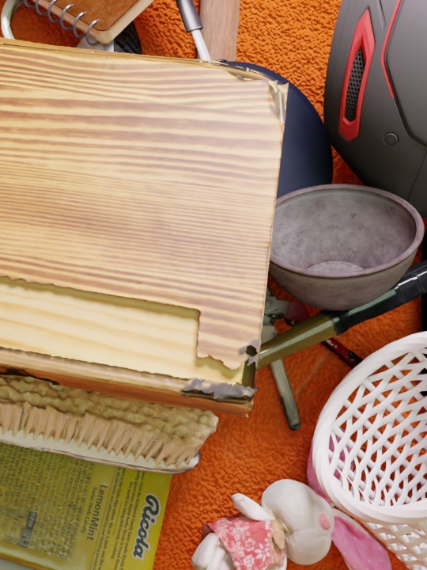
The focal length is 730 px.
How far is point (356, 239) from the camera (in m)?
0.626
